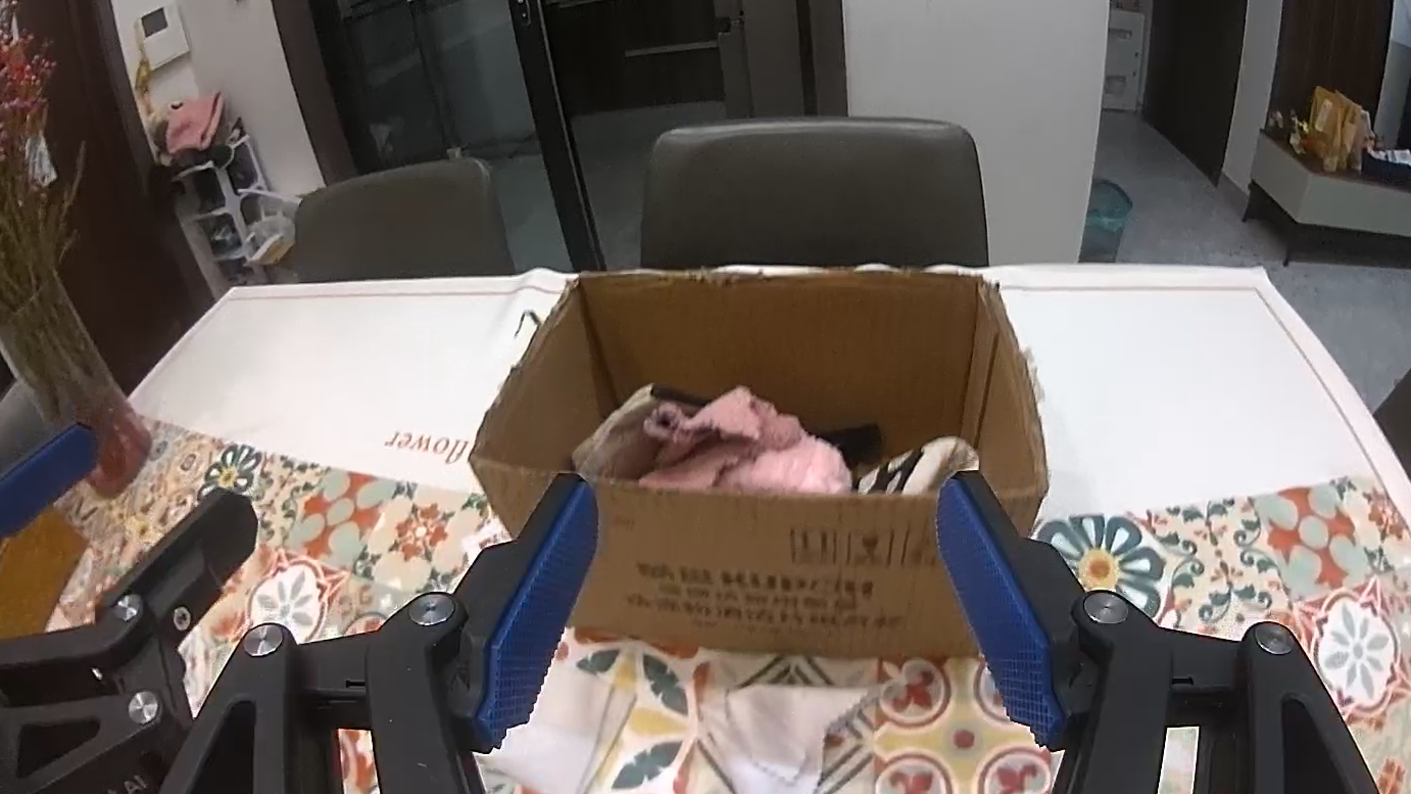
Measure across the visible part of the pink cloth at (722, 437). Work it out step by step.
Actual span ≈ 9.6 cm
Endpoints: (646, 434), (825, 443)
Span in pixels = √((825 - 646)² + (443 - 434)²) = 179 px
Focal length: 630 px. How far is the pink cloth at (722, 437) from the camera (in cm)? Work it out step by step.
Distance = focal length · actual span / span in pixels = 630 · 9.6 / 179 = 33.8 cm
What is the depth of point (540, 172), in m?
1.64
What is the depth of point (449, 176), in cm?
68.0
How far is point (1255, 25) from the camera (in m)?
1.75
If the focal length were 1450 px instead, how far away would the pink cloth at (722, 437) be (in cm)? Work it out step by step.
Distance = focal length · actual span / span in pixels = 1450 · 9.6 / 179 = 77.8 cm
